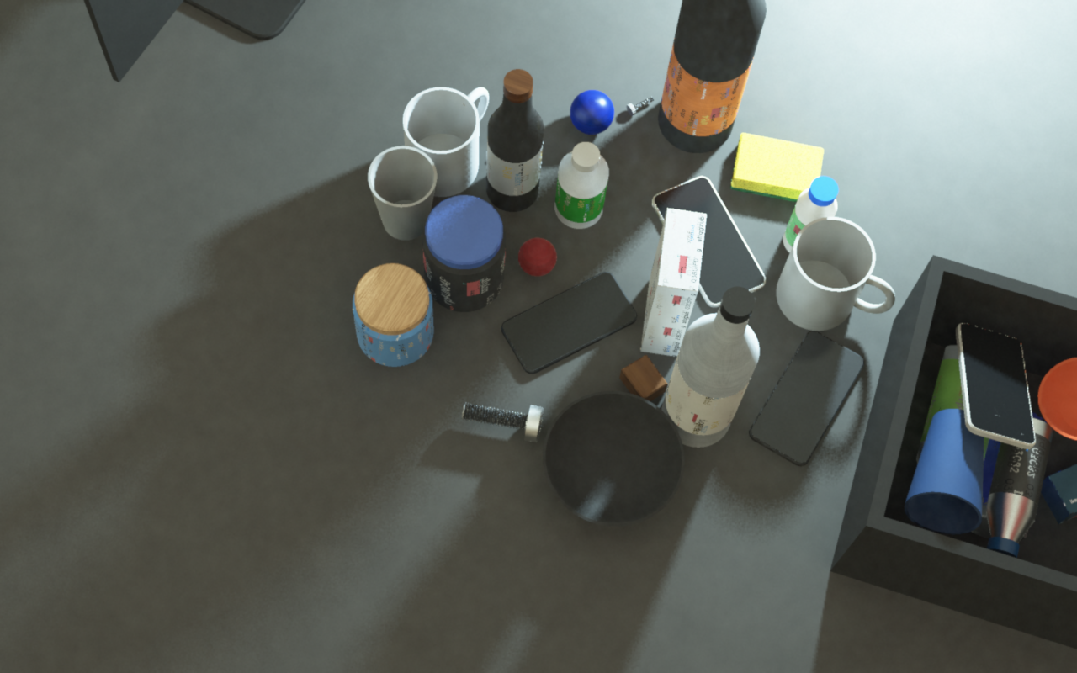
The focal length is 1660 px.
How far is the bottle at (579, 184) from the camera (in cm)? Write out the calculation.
Actual size ≈ 5.3 cm
Opposite edges: (557, 182), (606, 188)
Size in pixels = √((606 − 557)² + (188 − 182)²) = 49 px
Distance from the camera = focal length × actual size / size in pixels = 1660 × 5.3 / 49 = 179.6 cm
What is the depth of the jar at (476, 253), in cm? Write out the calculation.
Actual size ≈ 8.5 cm
Opposite edges: (423, 253), (505, 253)
Size in pixels = 505 − 423 = 82 px
Distance from the camera = focal length × actual size / size in pixels = 1660 × 8.5 / 82 = 172.1 cm
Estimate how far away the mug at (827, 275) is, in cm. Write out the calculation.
Actual size ≈ 11.8 cm
Opposite edges: (776, 298), (874, 255)
Size in pixels = √((874 − 776)² + (298 − 255)²) = 107 px
Distance from the camera = focal length × actual size / size in pixels = 1660 × 11.8 / 107 = 183.1 cm
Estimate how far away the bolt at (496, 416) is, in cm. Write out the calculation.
Actual size ≈ 8.4 cm
Opposite edges: (462, 410), (540, 425)
Size in pixels = √((540 − 462)² + (425 − 410)²) = 79 px
Distance from the camera = focal length × actual size / size in pixels = 1660 × 8.4 / 79 = 176.5 cm
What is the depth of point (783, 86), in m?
1.955
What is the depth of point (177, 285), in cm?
182.6
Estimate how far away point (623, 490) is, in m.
1.752
